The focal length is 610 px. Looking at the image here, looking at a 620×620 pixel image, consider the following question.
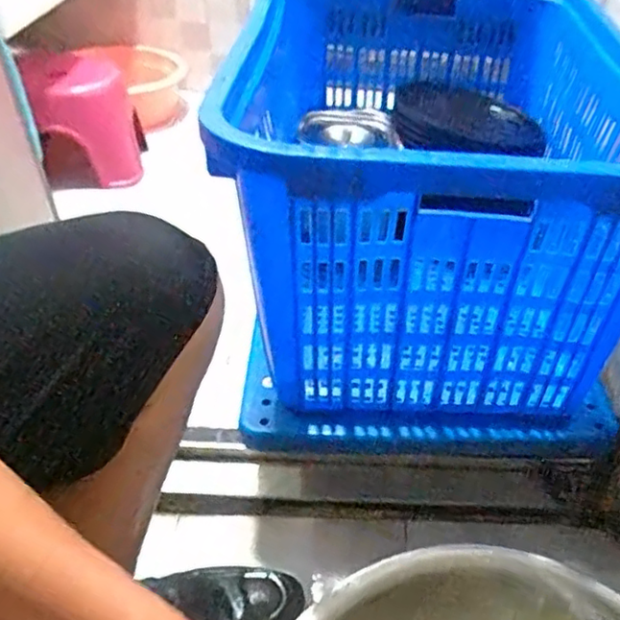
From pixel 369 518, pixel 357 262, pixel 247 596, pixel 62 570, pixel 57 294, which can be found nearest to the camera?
pixel 62 570

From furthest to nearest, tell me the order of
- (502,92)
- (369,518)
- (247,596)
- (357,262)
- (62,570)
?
(502,92)
(369,518)
(247,596)
(357,262)
(62,570)

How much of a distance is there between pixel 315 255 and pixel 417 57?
0.67 meters

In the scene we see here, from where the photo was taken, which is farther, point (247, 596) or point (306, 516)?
point (306, 516)

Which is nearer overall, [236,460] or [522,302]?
[522,302]

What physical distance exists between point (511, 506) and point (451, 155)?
545mm

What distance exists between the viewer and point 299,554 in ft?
2.67

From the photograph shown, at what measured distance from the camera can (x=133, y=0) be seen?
1.86 metres

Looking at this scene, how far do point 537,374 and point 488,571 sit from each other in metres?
0.22

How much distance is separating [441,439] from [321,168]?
37.0 centimetres

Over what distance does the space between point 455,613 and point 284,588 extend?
0.21 m

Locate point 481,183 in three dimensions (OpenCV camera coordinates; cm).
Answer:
(14.1, -10.3, 49.1)

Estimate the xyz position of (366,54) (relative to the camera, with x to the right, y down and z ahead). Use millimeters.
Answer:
(101, -438, 1075)

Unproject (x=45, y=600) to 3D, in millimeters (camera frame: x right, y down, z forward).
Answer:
(-149, 167, 360)

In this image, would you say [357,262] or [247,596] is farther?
[247,596]

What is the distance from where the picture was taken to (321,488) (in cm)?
82.7

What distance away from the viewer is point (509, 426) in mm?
700

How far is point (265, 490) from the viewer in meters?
0.83

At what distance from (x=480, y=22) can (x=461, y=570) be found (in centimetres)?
86.7

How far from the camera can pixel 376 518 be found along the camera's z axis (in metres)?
0.80

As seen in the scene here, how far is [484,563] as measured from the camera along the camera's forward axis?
609mm

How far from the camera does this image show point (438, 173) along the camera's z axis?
486 millimetres

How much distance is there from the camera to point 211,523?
32.79 inches
